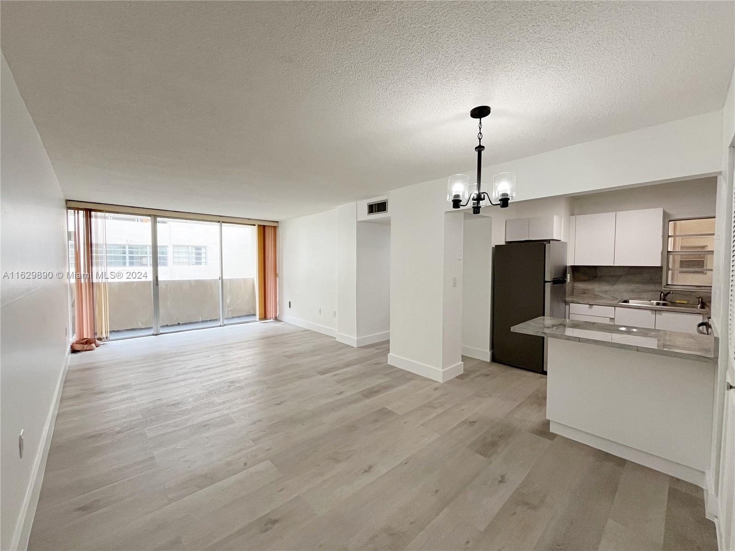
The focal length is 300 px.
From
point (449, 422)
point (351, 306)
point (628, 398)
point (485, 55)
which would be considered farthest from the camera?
point (351, 306)

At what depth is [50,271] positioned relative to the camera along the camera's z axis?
295 cm

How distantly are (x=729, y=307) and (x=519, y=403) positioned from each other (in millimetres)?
1962

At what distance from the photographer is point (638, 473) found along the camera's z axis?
6.89ft

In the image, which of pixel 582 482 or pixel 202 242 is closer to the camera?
pixel 582 482

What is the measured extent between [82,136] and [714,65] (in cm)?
424

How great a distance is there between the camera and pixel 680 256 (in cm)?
427

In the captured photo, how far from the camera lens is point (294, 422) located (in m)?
2.78

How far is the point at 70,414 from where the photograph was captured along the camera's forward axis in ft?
9.51

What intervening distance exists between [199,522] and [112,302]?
591 cm

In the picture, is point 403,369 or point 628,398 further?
point 403,369

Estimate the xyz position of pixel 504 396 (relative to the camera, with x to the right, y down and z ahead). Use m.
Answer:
(1.51, 1.33, 3.32)

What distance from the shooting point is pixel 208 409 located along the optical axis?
3018 millimetres

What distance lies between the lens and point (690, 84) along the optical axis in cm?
171

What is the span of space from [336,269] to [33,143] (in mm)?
4280

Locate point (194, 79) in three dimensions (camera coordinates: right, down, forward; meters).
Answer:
(-0.97, -1.10, 1.69)

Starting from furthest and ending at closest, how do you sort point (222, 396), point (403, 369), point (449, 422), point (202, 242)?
point (202, 242) → point (403, 369) → point (222, 396) → point (449, 422)

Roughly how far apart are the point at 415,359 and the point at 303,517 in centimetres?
255

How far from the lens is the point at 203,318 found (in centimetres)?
698

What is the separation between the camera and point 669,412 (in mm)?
2084

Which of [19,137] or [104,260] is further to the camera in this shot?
[104,260]

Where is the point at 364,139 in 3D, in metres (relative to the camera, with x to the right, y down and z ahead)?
(-0.03, -1.14, 2.53)

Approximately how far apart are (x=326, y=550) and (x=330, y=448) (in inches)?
34.1
